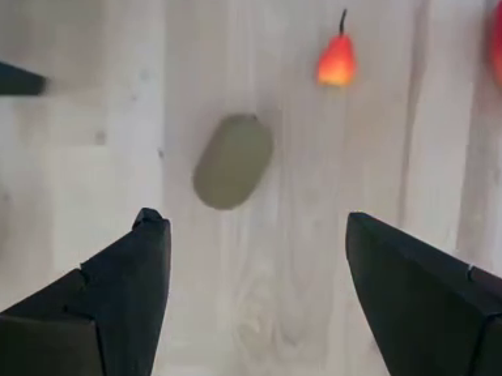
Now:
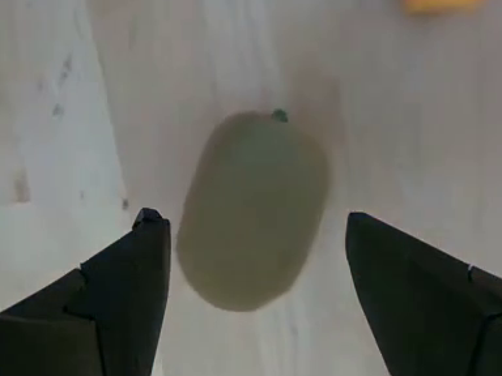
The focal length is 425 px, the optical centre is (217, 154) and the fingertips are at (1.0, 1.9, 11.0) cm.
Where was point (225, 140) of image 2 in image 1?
[226, 126]
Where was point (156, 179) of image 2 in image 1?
[181, 141]
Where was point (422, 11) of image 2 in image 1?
[324, 83]
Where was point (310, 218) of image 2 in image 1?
[261, 168]
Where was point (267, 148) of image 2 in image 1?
[246, 130]
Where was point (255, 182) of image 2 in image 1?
[239, 145]
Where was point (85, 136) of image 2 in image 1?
[146, 113]
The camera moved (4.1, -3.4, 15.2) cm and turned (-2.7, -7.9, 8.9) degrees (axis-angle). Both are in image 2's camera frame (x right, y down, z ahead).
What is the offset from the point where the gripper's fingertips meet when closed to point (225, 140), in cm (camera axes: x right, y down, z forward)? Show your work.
In image 1: (226, 126)
Lens distortion: small
With the camera's turn undone = (226, 126) rotated by (2.7, 7.9, -8.9) degrees = (279, 100)
Parallax in x = 279 - 225 = 54 px
Pixels from centre = 279 - 217 = 62 px
Depth = (focal length * move right - pixels from centre * move ahead) / parallax = (425 * 4.1 - 62 * 15.2) / 54 = (1742.5 - 942.4) / 54 = 800.1 / 54 = 14.8 cm
Right of the camera = (x - centre x) * depth / focal length = (225 - 217) * 14.8 / 425 = 0.3 cm
Down from the camera = (y - centre y) * depth / focal length = (140 - 154) * 14.8 / 425 = -0.5 cm
Offset = (right, down, depth) - fingertips = (0.3, -0.5, 14.8) - (1.0, 1.9, 11.0) = (-0.7, -2.4, 3.8) cm
Is that point where the fingertips would close? no
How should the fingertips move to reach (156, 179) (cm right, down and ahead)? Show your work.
In image 1: (181, 141)
Lens distortion: small
With the camera's turn undone = (181, 141) rotated by (2.7, 7.9, -8.9) degrees = (236, 122)
Parallax in x = 236 - 156 = 80 px
Pixels from centre = 236 - 217 = 19 px
Depth = (focal length * move right - pixels from centre * move ahead) / parallax = (425 * 4.1 - 19 * 15.2) / 80 = (1742.5 - 288.8) / 80 = 1453.7 / 80 = 18.2 cm
Right of the camera = (x - centre x) * depth / focal length = (156 - 217) * 18.2 / 425 = -2.6 cm
Down from the camera = (y - centre y) * depth / focal length = (179 - 154) * 18.2 / 425 = 1.1 cm
Offset = (right, down, depth) - fingertips = (-2.6, 1.1, 18.2) - (1.0, 1.9, 11.0) = (-3.6, -0.8, 7.2) cm
Is that point where the fingertips would close? no
